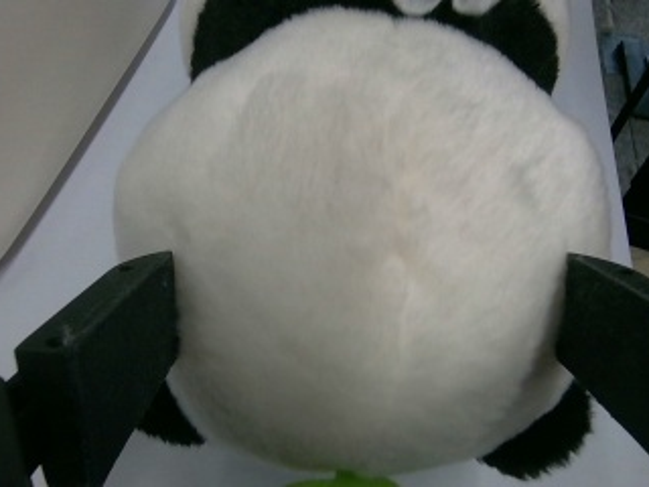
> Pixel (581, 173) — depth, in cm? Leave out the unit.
10.0
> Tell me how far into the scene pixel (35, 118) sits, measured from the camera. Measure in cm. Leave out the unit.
18.7
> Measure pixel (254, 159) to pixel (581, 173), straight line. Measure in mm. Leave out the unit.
74
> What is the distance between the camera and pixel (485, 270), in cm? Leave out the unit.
9.3
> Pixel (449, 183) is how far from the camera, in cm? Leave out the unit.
9.4
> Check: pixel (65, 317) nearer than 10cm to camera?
yes
